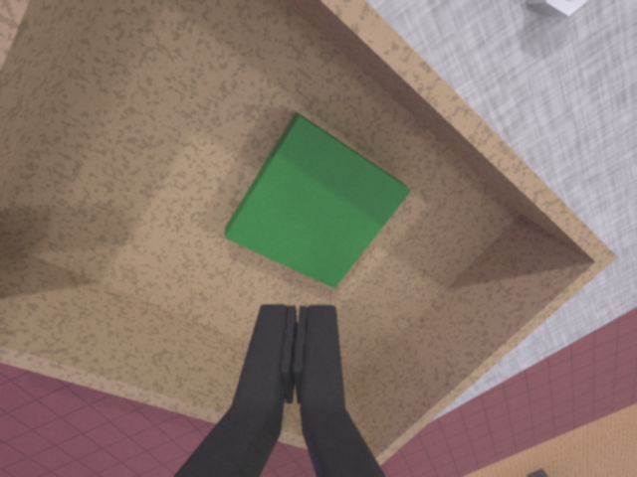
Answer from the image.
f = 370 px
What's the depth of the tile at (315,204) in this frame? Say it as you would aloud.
One hundred forty-five millimetres.
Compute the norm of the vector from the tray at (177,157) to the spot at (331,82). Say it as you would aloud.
Sixty-two millimetres.
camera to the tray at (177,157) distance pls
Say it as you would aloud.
One hundred thirty-six millimetres.
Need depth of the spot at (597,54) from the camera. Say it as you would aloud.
One hundred fifty millimetres.
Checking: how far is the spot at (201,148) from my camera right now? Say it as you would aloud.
One hundred thirty-six millimetres.
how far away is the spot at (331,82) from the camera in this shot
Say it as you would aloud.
One hundred thirty-four millimetres.
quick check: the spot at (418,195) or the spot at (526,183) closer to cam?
The spot at (526,183).
